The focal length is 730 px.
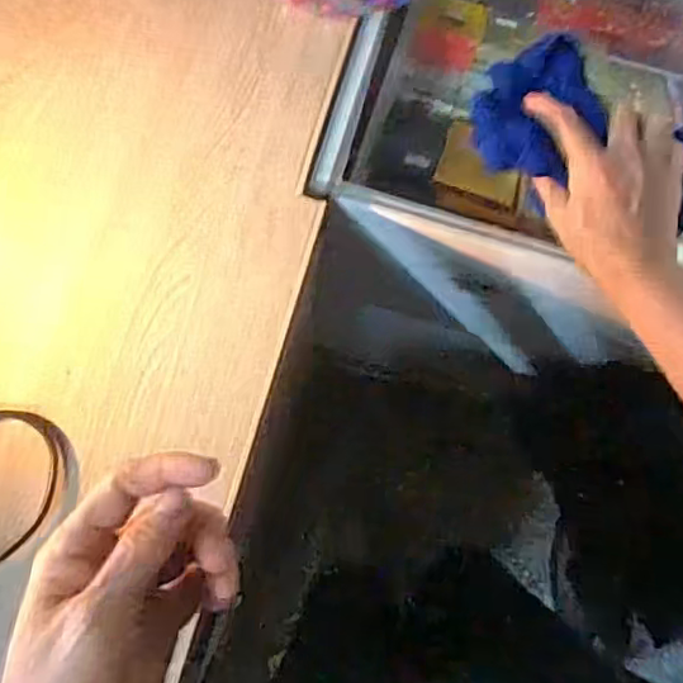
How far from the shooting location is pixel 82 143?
534mm

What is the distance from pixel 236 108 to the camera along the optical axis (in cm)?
54.5

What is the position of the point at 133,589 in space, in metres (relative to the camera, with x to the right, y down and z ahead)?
(-0.083, 0.094, 0.303)

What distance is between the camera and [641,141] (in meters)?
0.51

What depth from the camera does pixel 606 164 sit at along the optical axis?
494mm

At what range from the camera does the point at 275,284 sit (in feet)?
1.72

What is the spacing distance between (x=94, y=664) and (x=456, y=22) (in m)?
0.62

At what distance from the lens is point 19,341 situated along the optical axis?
50.9 cm

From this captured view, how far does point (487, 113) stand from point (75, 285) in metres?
0.33

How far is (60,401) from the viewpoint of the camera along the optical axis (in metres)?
0.51

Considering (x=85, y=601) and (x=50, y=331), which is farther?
(x=50, y=331)

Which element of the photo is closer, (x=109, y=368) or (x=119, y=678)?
(x=119, y=678)

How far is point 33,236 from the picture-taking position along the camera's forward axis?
523 millimetres

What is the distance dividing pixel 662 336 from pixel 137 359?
34.1 cm

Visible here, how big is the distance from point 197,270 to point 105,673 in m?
0.29

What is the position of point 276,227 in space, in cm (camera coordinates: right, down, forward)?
(-4.9, -8.7, 53.1)

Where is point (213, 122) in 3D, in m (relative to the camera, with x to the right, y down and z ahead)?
(-0.100, -0.172, 0.543)

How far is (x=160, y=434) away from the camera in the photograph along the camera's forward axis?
50.5 cm

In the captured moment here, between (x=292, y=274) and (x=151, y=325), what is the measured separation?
0.348 ft

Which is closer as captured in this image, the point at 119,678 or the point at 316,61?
the point at 119,678

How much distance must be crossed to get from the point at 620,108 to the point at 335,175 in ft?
0.68
